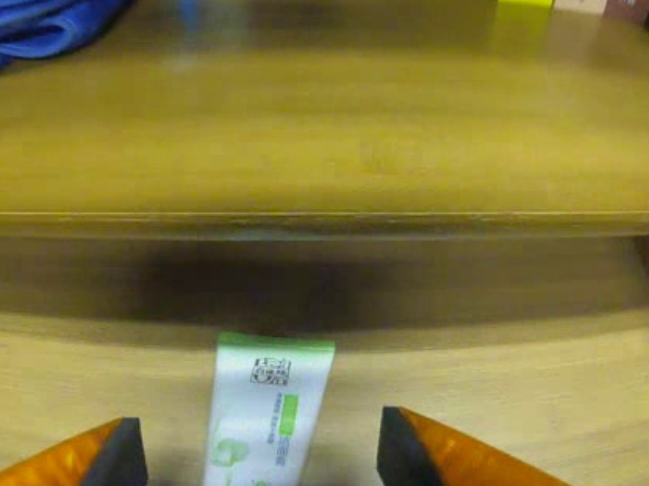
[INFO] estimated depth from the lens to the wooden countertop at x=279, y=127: 16.9 centimeters
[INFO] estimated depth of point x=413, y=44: 21.8 centimeters
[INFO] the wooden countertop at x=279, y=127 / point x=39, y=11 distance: 13.6 centimeters
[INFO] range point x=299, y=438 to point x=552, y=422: 13.1 centimeters
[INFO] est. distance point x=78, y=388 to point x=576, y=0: 39.7 centimeters
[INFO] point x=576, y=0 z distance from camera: 26.8 centimeters
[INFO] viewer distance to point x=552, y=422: 23.3 centimeters
